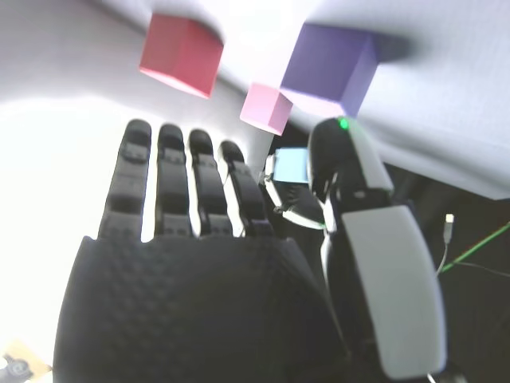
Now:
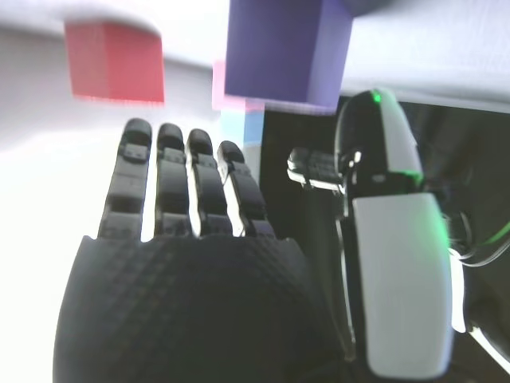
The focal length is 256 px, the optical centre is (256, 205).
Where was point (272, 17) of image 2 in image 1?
[327, 44]
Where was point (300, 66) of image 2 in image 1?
[339, 80]
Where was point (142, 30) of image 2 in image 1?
[212, 35]
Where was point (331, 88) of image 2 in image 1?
[355, 102]
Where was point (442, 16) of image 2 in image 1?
[441, 75]
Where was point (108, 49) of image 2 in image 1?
[184, 40]
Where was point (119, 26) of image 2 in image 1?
[197, 26]
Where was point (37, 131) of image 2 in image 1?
[83, 94]
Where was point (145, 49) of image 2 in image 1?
[210, 50]
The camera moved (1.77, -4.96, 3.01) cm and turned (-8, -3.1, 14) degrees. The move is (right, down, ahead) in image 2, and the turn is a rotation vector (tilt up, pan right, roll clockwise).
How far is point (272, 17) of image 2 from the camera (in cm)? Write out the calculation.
Same point in image 1: (327, 44)
Lens distortion: too large to triangulate
Depth by eye ≈ 11.4 cm
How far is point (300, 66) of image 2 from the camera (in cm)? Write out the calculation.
Same point in image 1: (339, 80)
Lens distortion: small
With the camera's turn undone = (339, 80) rotated by (8, 3.1, -14) degrees = (322, 9)
Disparity in y = 9 − 66 = -57 px
Pixels from centre = 9 − 205 = -196 px
Depth = (focal length × move down − pixels from centre × move ahead) / disparity = (256 × (-4.96) − (-196) × 3.01) / (-57) = (-1269.76 − (-589.96)) / (-57) = -679.8 / (-57) = 11.9 cm
